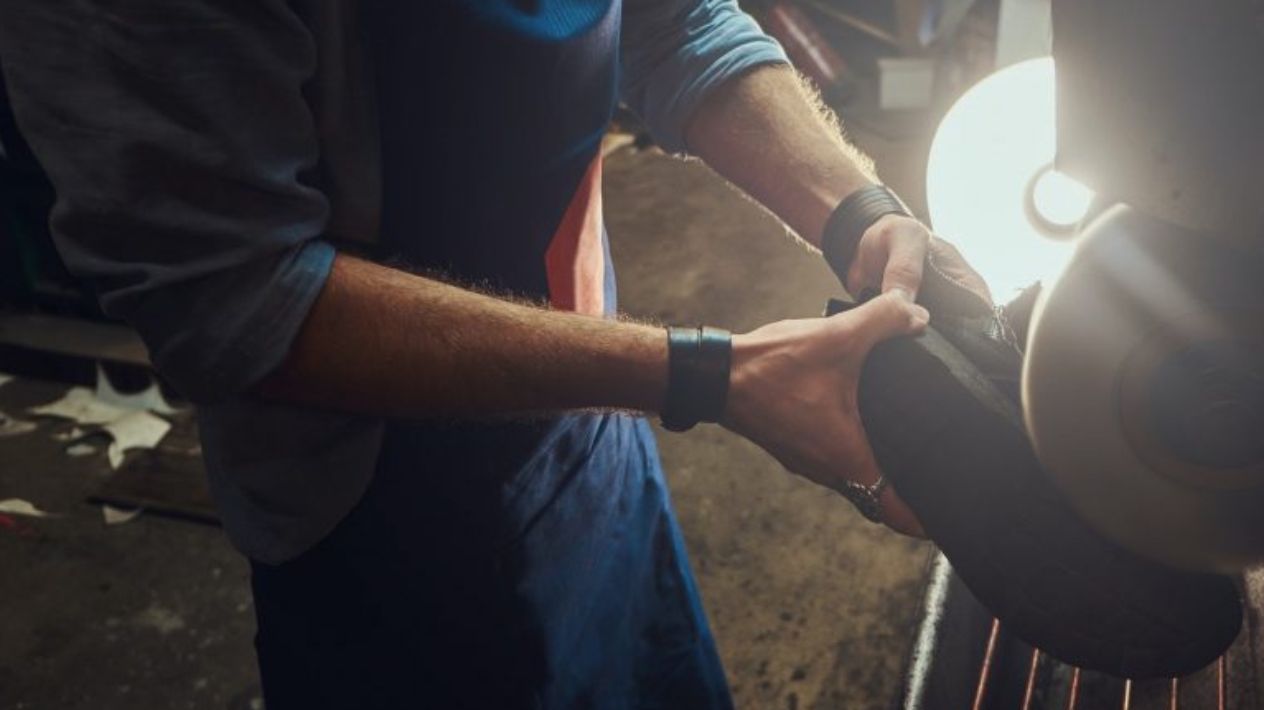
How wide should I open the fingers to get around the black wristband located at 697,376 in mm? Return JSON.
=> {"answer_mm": 38}
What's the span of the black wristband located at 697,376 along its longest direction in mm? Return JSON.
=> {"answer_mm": 68}
